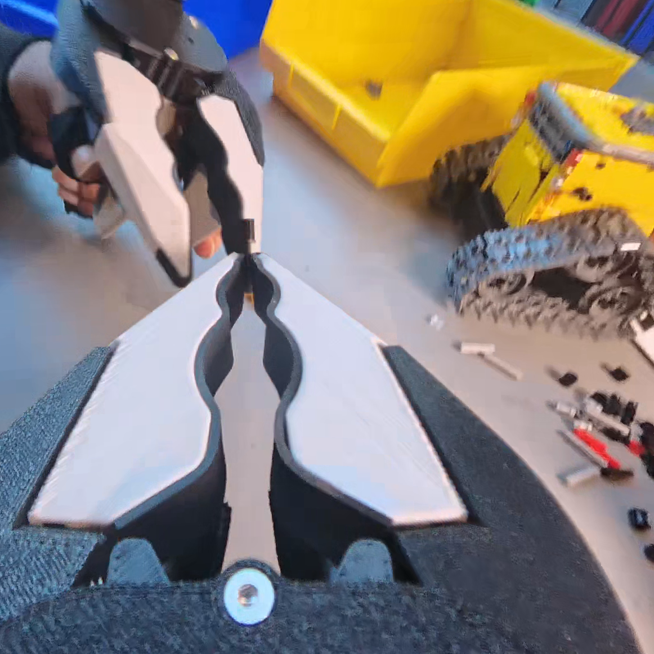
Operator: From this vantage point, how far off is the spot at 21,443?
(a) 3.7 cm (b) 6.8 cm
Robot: (b) 6.8 cm
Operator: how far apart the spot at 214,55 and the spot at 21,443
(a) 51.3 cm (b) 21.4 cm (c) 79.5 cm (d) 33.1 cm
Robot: (b) 21.4 cm
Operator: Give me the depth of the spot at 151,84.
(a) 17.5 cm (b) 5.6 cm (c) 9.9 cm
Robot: (a) 17.5 cm
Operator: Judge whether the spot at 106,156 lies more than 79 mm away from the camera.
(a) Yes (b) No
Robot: (a) Yes
